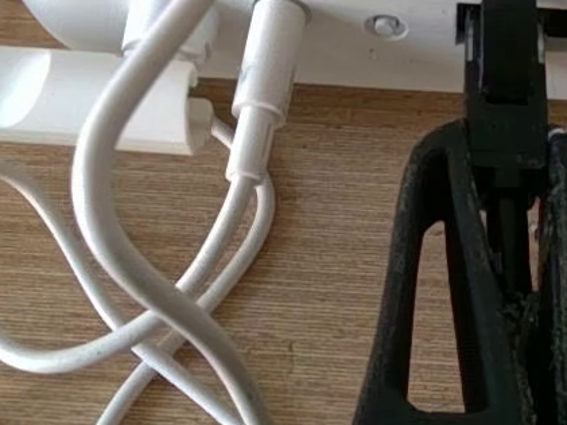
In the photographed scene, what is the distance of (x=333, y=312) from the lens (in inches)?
5.66

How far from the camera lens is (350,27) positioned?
0.13 meters

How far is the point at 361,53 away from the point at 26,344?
7.4cm

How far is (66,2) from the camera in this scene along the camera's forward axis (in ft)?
0.45

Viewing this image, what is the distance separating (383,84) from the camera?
5.63 inches

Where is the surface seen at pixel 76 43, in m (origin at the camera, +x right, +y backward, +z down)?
(-0.033, -0.149, -0.028)

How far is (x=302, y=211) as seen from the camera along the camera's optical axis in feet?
0.49

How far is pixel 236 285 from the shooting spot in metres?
0.15

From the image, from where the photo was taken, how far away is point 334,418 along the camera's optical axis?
0.14 m

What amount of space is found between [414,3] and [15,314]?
8.5cm

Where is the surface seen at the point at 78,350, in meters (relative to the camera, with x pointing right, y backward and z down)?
(-0.031, -0.145, 0.022)

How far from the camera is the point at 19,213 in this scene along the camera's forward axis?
0.16 metres

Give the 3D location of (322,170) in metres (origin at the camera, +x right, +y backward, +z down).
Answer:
(0.007, -0.152, -0.007)

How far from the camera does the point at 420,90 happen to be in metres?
0.14
